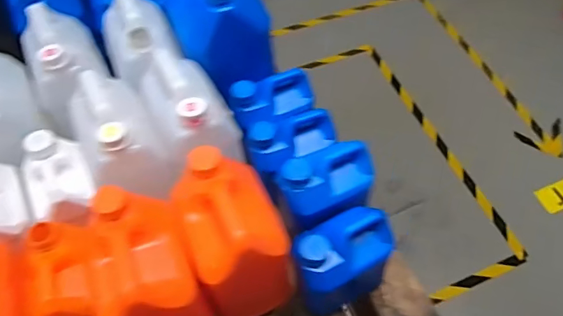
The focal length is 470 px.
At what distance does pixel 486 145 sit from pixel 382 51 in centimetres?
64.4

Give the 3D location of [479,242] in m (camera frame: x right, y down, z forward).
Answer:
(0.687, 0.293, 1.565)

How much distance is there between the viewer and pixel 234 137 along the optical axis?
0.800m

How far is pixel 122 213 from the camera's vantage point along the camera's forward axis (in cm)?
65.1

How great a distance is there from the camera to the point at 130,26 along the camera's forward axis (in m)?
0.869

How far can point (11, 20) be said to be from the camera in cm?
94.9

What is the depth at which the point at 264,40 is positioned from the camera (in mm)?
911

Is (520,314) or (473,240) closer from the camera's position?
(520,314)

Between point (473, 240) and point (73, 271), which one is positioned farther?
point (473, 240)

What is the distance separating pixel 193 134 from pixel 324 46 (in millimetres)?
1595

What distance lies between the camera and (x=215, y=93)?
0.807 meters

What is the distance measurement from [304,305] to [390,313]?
0.155m

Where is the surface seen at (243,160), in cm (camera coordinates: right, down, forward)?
(-6.7, 0.4, 83.3)

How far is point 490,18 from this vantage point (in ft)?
8.267

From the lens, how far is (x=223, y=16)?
83.4 cm

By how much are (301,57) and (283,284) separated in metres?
1.554

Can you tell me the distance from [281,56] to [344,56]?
0.298 m

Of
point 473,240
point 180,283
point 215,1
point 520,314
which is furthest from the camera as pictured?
point 473,240

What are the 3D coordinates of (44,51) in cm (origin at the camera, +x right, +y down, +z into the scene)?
(-39.9, -17.8, 82.6)

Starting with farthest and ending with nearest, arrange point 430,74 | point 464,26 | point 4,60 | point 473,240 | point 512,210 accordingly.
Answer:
point 464,26 > point 430,74 > point 512,210 > point 473,240 > point 4,60

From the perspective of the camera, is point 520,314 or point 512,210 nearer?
point 520,314

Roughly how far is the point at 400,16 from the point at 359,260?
1.751 m

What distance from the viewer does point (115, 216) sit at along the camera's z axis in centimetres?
64.8
